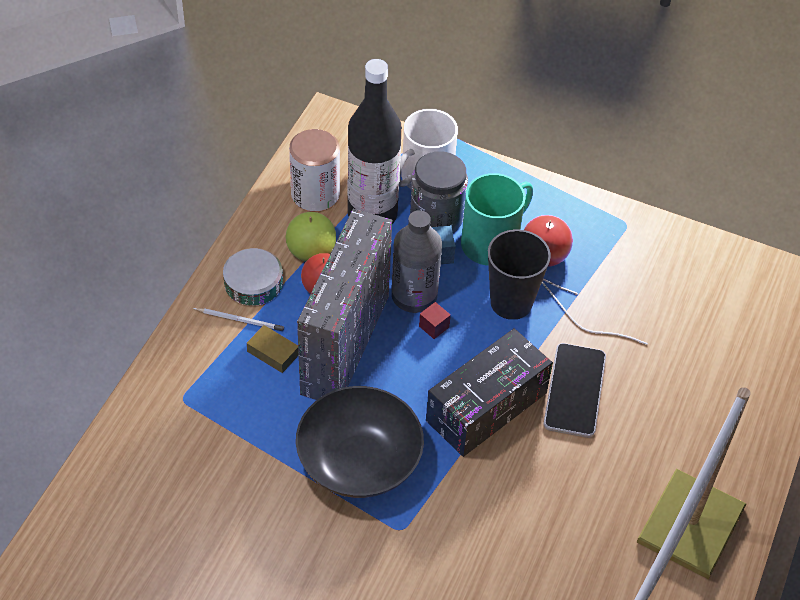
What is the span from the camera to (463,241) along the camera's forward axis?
2.140 m

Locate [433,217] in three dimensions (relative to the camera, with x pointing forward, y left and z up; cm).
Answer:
(213.1, -4.9, 12.2)

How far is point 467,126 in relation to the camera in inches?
141.16

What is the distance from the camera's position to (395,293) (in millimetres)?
2070

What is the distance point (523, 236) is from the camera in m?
2.039

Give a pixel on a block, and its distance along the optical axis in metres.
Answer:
(272, 348), 2.009 metres

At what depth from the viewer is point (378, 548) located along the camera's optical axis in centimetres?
185.2

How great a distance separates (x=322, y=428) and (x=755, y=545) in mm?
587

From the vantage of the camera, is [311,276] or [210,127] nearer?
[311,276]

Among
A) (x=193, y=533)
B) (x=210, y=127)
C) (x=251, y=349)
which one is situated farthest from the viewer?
(x=210, y=127)

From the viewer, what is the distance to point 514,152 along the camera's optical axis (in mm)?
3537

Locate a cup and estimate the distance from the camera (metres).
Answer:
[520,262], 2.075 metres

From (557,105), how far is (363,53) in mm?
520

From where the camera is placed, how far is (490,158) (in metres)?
2.269

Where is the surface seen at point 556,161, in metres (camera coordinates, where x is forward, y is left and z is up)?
(3.524, -0.381, 0.338)

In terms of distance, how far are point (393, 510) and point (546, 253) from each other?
0.422 meters

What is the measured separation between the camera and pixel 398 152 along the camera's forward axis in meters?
2.066

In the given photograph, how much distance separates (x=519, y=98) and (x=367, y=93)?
1720mm

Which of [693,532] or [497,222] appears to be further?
[497,222]
